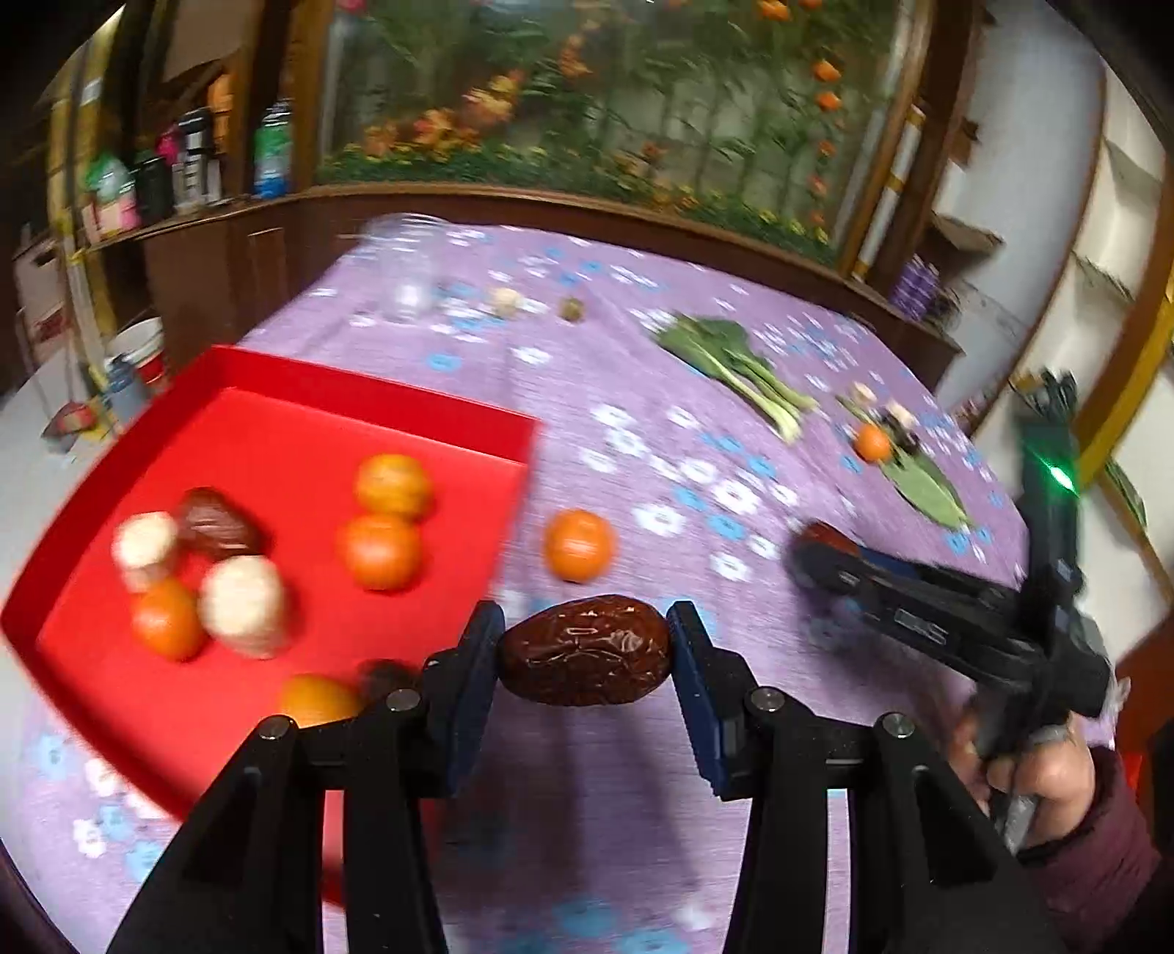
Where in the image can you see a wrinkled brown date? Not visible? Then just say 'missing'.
(585, 652)

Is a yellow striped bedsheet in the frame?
no

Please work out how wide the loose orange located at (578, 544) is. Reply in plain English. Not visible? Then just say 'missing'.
My estimate is 3.4 cm.

